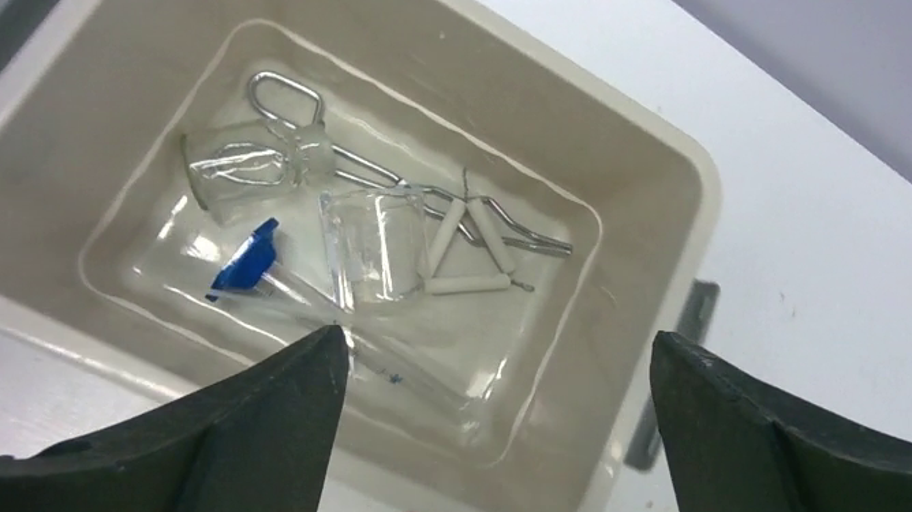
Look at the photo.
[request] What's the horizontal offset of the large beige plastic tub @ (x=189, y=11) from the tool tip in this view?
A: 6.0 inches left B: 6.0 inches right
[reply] A
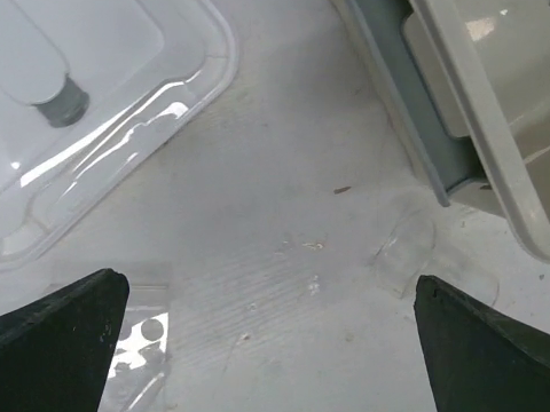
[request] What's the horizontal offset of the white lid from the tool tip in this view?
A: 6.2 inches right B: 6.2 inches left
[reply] B
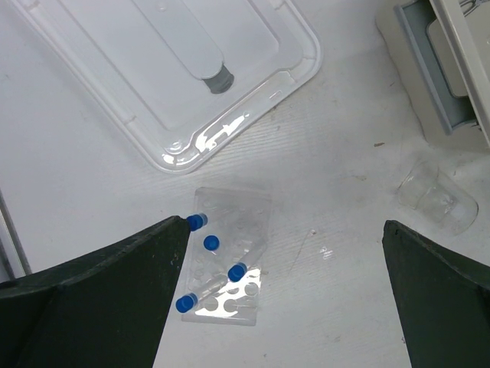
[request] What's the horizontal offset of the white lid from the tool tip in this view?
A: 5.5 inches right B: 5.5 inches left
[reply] B
